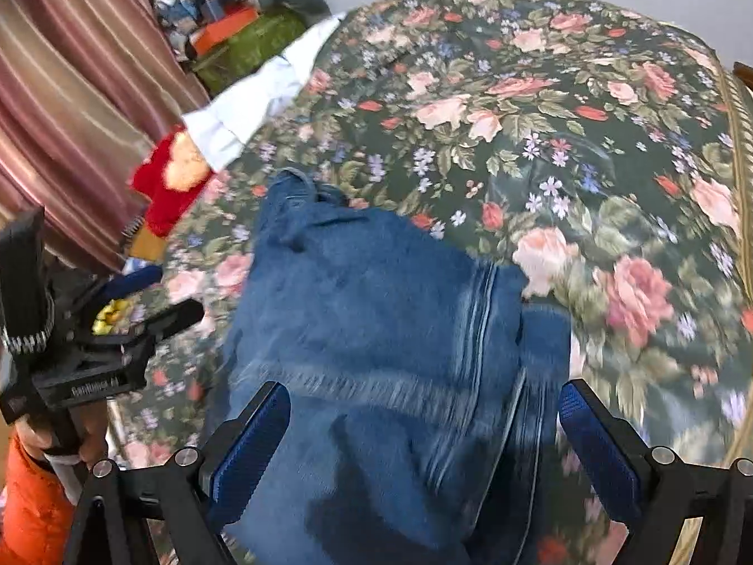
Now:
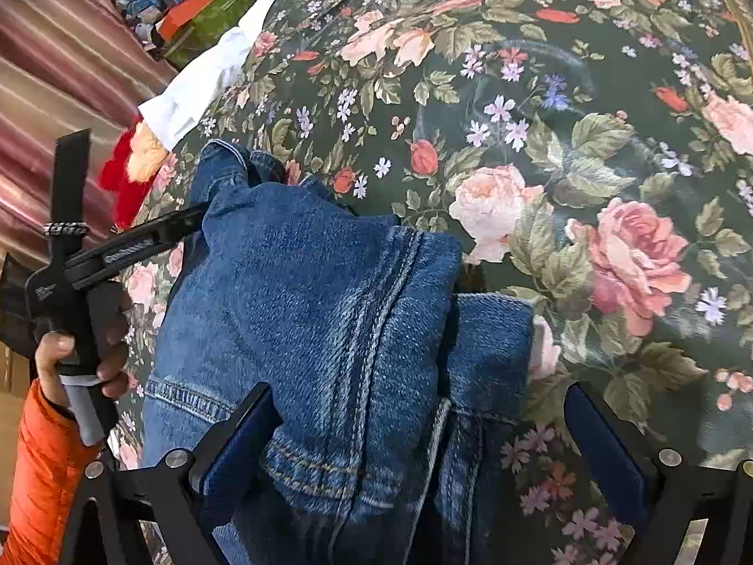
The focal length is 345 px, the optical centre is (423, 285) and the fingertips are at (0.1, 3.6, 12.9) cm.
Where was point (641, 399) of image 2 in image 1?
[641, 389]
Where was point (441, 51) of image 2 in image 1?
[508, 133]
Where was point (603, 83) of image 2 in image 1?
[622, 172]
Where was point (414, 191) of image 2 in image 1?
[485, 239]
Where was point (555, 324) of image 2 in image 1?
[582, 339]
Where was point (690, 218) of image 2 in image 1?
[674, 270]
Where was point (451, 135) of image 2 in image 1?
[514, 201]
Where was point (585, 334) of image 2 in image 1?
[602, 345]
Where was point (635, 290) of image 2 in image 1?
[637, 316]
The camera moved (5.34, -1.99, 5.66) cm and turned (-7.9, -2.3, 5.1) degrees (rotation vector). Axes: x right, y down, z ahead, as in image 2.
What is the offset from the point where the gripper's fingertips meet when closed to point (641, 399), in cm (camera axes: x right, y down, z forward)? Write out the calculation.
Same point in image 1: (641, 389)
Lens distortion: noticeable, but triangulation still works here
Corrected for the turn = (641, 389) rotated by (7.9, 2.3, -5.1) degrees = (661, 321)
Parallax in y = 321 - 399 = -78 px
Pixels from centre = 321 - 285 = 36 px
Depth = (focal length · move down - pixels from centre · move ahead) / parallax = (345 · (-1.99) - 36 · 5.66) / (-78) = (-686.55 - 203.76) / (-78) = -890.31 / (-78) = 11.4 cm
Right of the camera ≈ 8.9 cm
Down from the camera ≈ 4.7 cm
Offset = (right, down, depth) - fingertips = (8.9, 4.7, 11.4) - (0.1, 3.6, 12.9) = (8.8, 1.1, -1.5) cm
Between the fingers? no
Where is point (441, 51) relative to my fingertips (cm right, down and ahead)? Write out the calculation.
Same point in image 1: (508, 133)
Lens distortion: too large to triangulate
Estimated depth ≈ 16.9 cm
Right of the camera ≈ 1.1 cm
Down from the camera ≈ -13.8 cm
Offset = (right, down, depth) - fingertips = (1.1, -13.8, 16.9) - (0.1, 3.6, 12.9) = (1.0, -17.4, 4.0) cm
Between the fingers? no
